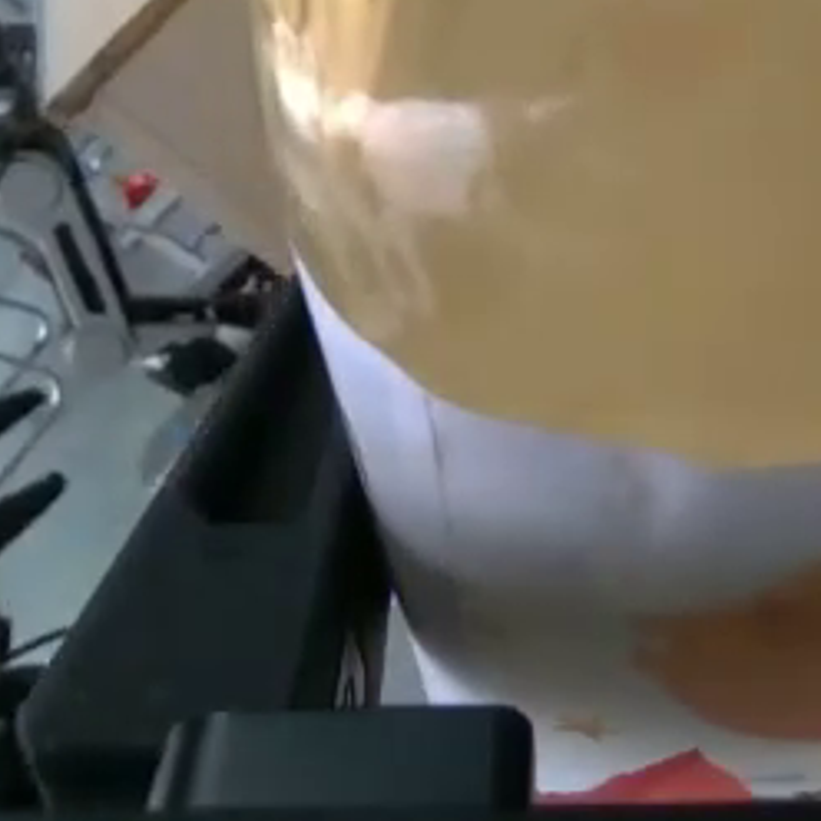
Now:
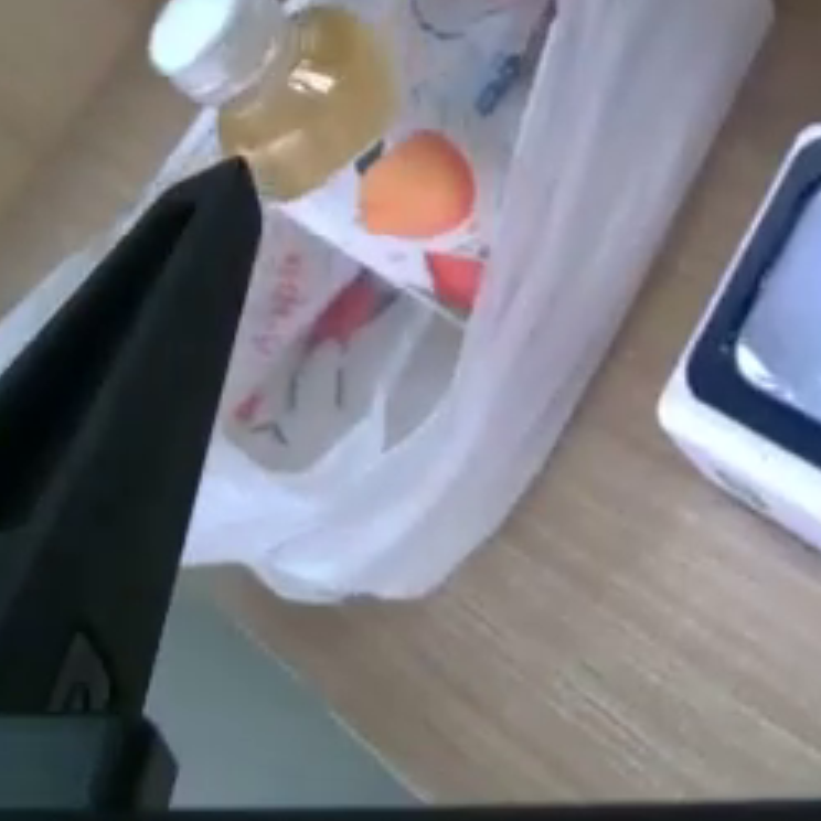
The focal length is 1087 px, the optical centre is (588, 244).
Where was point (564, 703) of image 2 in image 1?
out of view
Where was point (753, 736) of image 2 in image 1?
out of view
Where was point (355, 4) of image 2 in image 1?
hidden
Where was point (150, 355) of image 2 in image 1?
on the gripper
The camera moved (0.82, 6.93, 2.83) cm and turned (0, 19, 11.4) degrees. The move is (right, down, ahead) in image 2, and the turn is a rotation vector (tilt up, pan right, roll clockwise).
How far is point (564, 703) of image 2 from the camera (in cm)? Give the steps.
Match in image 1: out of view, so can't triangulate
Depth: about 35.7 cm
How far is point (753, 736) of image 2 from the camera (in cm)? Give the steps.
Match in image 1: out of view, so can't triangulate
Depth: about 32.3 cm
